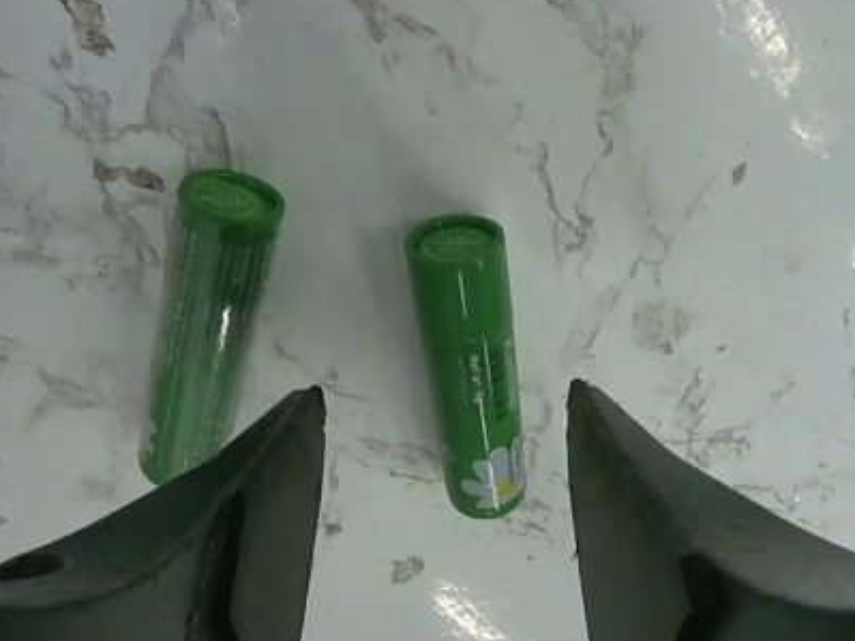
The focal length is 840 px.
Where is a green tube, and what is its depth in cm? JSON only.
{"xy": [457, 254], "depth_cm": 15.2}
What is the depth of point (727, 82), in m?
0.156
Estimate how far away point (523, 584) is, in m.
0.226
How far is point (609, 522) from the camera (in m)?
0.109
